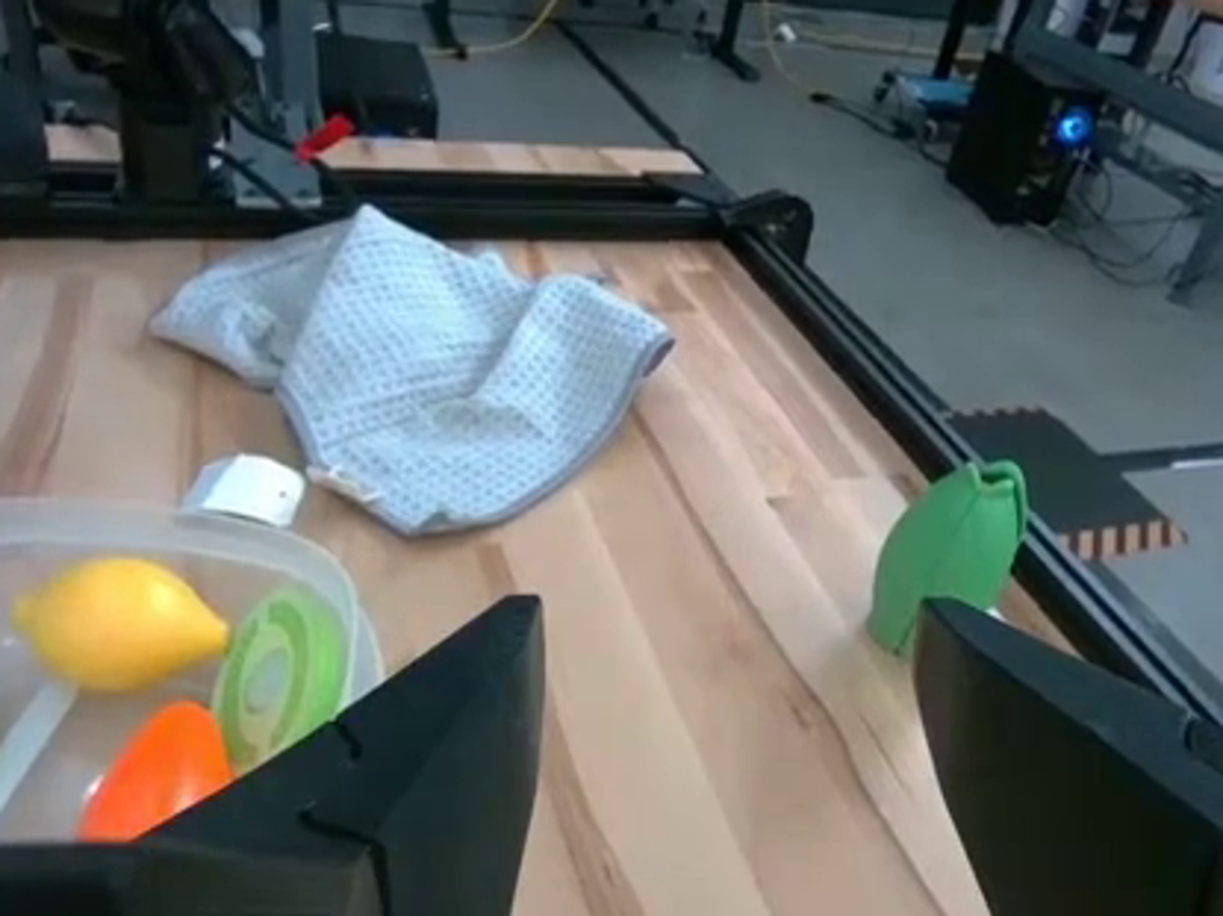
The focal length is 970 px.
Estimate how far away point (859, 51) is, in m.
5.131
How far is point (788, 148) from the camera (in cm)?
376.2
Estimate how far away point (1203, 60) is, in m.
3.240
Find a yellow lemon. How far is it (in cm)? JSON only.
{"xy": [116, 622], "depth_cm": 29.9}
